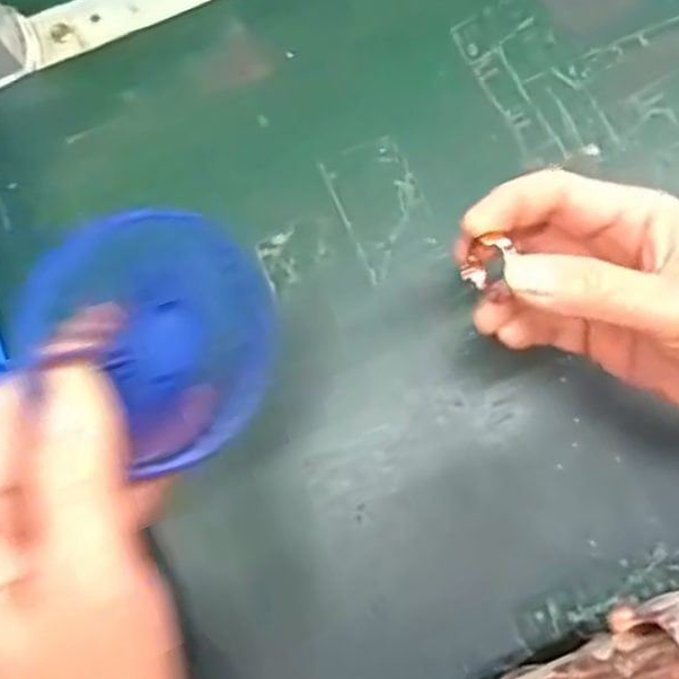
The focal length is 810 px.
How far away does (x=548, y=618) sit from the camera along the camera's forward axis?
397 mm

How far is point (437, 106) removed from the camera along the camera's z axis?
440mm

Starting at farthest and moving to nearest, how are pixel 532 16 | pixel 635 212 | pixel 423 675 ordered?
pixel 532 16, pixel 423 675, pixel 635 212

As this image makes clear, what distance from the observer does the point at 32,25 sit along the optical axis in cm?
46.8

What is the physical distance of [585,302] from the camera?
28.2 cm

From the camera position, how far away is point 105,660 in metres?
0.24

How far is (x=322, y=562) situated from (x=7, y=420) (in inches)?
8.02

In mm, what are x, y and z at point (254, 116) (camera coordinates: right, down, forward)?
(-48, -126, 451)

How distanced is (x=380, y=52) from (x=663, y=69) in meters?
0.16

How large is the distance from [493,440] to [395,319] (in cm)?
7.9

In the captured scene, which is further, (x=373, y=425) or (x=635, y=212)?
(x=373, y=425)

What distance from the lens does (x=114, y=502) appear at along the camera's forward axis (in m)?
0.25

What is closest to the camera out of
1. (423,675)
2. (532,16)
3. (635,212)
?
(635,212)

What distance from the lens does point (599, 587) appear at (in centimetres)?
39.7

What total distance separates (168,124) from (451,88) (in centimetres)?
16.0

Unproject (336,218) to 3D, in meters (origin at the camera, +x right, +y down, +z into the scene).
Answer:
(-0.001, -0.066, 0.436)

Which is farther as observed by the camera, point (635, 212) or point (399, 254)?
point (399, 254)

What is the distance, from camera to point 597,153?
1.396 ft

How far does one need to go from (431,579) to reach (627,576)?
0.09 meters

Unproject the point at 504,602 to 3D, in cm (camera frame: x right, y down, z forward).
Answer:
(8.0, 12.4, 40.0)

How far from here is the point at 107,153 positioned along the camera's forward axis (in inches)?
17.69

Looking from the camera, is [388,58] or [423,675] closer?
[423,675]

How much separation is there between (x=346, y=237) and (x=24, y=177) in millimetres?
182
